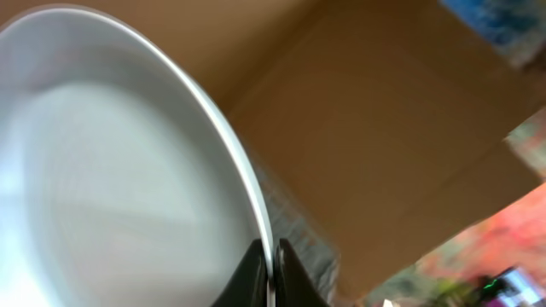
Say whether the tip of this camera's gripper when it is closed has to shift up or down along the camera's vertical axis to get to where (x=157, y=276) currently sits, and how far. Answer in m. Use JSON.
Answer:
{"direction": "down", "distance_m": 0.021}

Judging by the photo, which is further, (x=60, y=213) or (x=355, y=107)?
(x=355, y=107)

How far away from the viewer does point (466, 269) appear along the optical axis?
2295mm

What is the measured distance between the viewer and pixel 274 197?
2.773 feet

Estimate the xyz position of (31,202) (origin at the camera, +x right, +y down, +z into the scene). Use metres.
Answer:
(-0.121, 0.024, 0.137)

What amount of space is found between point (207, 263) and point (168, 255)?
2.0 cm

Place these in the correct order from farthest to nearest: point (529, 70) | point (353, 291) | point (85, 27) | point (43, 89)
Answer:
1. point (353, 291)
2. point (529, 70)
3. point (43, 89)
4. point (85, 27)

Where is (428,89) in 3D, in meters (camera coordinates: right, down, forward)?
(0.432, -0.182, 0.767)

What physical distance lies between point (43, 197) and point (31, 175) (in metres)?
0.013

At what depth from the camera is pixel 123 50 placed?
0.347ft

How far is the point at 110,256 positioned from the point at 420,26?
34.79 inches

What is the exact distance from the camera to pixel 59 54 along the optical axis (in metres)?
0.117

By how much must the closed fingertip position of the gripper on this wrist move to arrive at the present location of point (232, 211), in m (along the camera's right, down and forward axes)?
(-0.015, -0.012, 0.011)

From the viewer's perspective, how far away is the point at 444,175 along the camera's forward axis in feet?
2.561

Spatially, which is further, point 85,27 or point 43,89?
point 43,89

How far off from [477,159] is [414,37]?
0.376 metres

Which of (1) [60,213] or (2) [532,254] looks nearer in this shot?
(1) [60,213]

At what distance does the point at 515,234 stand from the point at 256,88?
2.477m

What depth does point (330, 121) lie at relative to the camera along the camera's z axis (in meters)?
0.856

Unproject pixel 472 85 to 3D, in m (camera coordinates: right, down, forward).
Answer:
(0.533, -0.184, 0.735)

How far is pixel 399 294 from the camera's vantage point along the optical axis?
8.316 ft

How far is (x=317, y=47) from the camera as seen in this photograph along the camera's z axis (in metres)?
0.841

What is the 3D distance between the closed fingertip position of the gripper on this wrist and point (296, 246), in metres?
0.769

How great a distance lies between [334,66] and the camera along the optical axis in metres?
0.833

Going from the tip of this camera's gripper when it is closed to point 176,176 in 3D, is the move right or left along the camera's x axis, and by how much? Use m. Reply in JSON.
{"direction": "left", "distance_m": 0.039}

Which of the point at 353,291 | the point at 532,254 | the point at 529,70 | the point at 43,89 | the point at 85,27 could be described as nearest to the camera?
the point at 85,27

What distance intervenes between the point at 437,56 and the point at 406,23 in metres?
0.125
